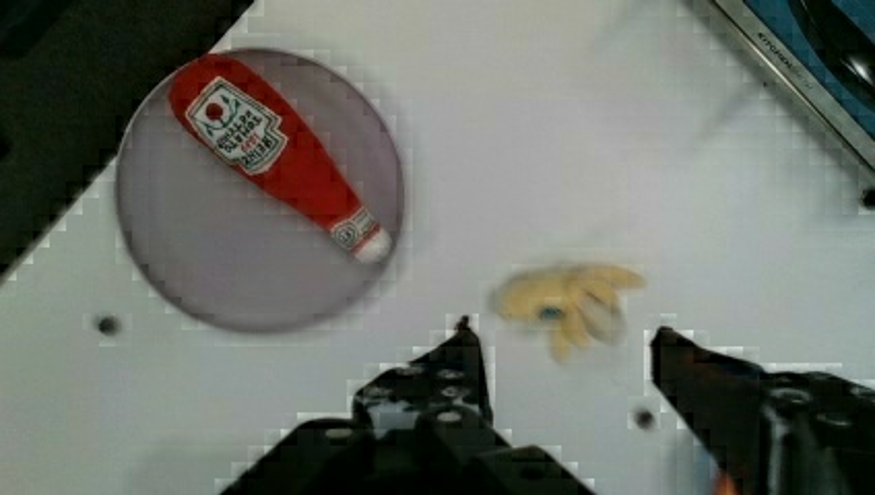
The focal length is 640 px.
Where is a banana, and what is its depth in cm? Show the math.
Pixel: (568, 298)
Endpoints: (565, 264), (572, 352)
Size in the image = √((572 − 565)² + (352 − 264)²) = 88 px
Actual size ≈ 7.7 cm
Depth = focal length × actual size ÷ size in the image = 640 × 7.7 ÷ 88 = 56.0 cm
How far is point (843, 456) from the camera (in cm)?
10.4
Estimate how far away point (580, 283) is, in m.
0.55
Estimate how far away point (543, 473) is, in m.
0.08
